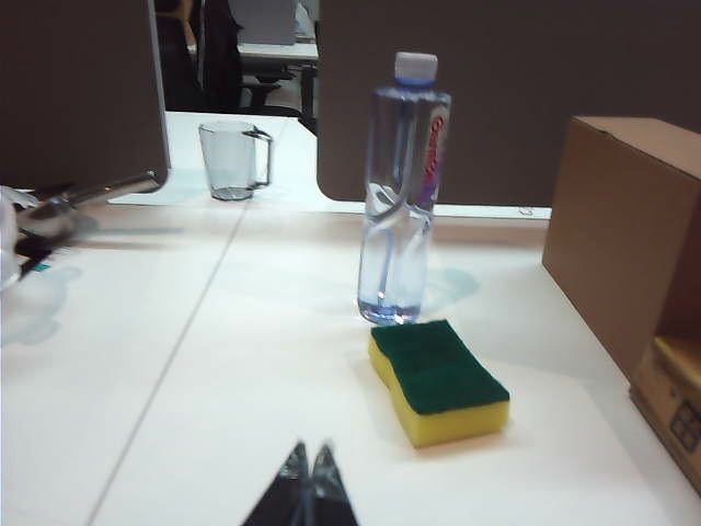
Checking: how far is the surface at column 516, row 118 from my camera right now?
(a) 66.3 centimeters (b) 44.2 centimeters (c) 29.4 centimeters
(a) 66.3 centimeters
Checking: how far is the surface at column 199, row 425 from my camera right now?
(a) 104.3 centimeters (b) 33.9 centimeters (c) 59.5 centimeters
(b) 33.9 centimeters
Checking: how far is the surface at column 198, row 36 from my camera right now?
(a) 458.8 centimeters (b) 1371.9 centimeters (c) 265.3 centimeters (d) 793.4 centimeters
(c) 265.3 centimeters
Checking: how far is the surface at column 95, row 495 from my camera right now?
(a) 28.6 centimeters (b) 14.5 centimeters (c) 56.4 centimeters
(a) 28.6 centimeters
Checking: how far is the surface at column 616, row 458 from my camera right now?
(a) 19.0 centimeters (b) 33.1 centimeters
(b) 33.1 centimeters
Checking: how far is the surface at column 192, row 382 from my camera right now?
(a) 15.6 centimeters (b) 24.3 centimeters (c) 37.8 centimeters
(c) 37.8 centimeters
